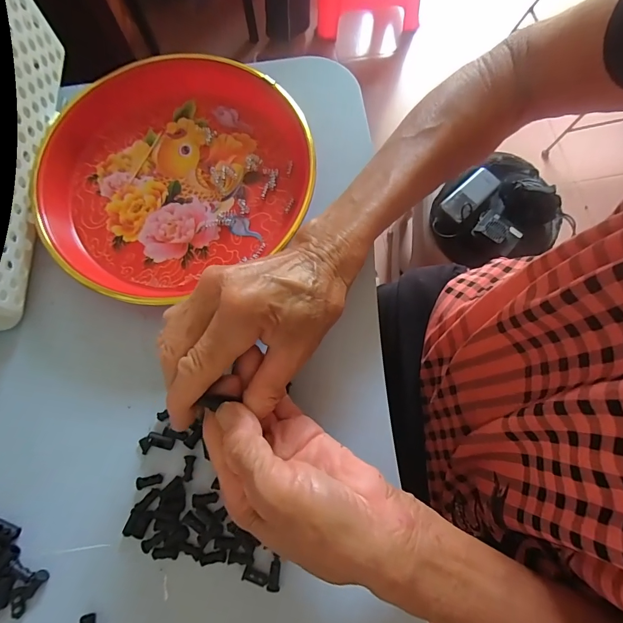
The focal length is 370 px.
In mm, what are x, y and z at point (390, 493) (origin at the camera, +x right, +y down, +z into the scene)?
(42, 98, 202)

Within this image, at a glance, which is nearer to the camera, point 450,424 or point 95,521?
point 95,521

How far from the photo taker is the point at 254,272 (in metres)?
0.20

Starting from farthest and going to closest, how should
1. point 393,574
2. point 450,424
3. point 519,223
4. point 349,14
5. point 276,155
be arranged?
point 349,14 > point 519,223 > point 450,424 > point 276,155 > point 393,574

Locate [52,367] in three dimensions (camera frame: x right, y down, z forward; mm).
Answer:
(-201, 43, 293)

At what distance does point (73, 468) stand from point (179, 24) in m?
1.61

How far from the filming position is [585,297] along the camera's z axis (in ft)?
0.68

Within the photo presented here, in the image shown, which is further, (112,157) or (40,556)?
(112,157)

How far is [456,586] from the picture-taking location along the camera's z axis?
194 mm

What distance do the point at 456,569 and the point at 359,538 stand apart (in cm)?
6.8

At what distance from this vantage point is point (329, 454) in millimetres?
215

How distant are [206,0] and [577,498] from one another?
1.77 meters

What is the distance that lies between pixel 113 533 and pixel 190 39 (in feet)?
5.37

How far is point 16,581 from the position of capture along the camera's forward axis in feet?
0.80

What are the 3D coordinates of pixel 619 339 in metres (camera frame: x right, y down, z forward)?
(0.166, 0.015, 0.200)

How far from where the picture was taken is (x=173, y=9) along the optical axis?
1.32 metres

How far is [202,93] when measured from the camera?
337mm

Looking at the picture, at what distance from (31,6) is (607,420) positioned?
1.621ft

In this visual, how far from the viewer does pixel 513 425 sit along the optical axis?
25.5cm

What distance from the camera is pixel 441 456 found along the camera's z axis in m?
0.38

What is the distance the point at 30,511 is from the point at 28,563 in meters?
0.03

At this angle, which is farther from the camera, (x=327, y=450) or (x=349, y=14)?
(x=349, y=14)

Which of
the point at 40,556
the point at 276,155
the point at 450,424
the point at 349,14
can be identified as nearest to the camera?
the point at 40,556
